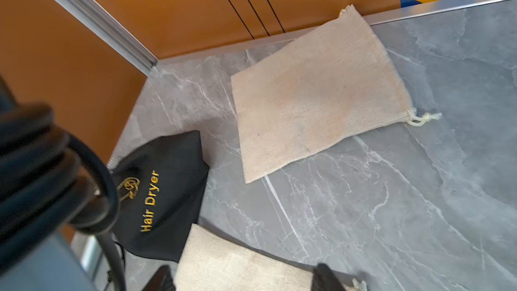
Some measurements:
Loading items starting from the right side of the image, is the black pouch seen at column 161, row 176 loaded after or before the beige pouch seen at column 323, row 91?

After

From the middle of the image, which direction, right or left, should a sideways sweep go so that it reaches the border having never met the black pouch seen at column 161, row 176?

Right

